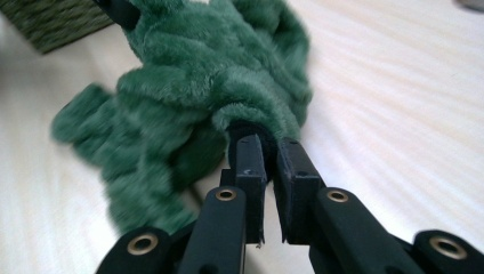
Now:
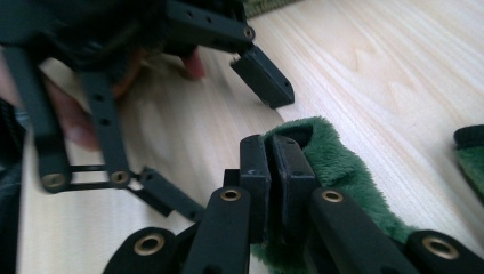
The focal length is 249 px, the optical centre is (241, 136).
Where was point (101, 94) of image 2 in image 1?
moved
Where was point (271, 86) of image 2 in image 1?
moved
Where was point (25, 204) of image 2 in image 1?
out of view
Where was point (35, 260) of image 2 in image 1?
out of view
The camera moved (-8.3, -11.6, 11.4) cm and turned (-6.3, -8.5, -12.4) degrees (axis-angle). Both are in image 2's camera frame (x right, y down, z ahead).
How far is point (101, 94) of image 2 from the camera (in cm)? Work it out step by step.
Same point in image 1: it moved, so can't triangulate
Estimated depth ≈ 10.2 cm
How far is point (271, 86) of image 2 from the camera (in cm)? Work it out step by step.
Same point in image 1: it moved, so can't triangulate
Estimated depth ≈ 15.0 cm
